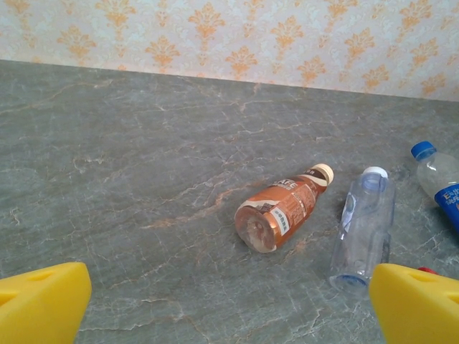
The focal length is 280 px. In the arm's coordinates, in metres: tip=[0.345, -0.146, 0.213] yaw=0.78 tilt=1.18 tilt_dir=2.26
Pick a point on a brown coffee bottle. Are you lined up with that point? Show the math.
Brown coffee bottle: pixel (283, 213)
Going straight down, the gripper lands: below the image
Gap right in the image ≈ 0.083 m
Gap up in the image ≈ 0.121 m
Image right, in the arm's axes = (cos(yaw), sin(yaw)) = (cos(0.78), sin(0.78)) = (0.711, 0.703)
Image up, in the arm's axes = (-sin(yaw), cos(yaw)) = (-0.703, 0.711)
Move = gap right × image right + gap up × image up = 0.083 × (0.711, 0.703) + 0.121 × (-0.703, 0.711) = (-0.026, 0.144) m
Target = tip + move = (0.345, -0.146) + (-0.026, 0.144) = (0.319, -0.002) m
Length of the move = √((-0.026)² + 0.144²) = 0.146 m
Lined up (within 0.02 m)? 0.146 ≥ 0.02, so no
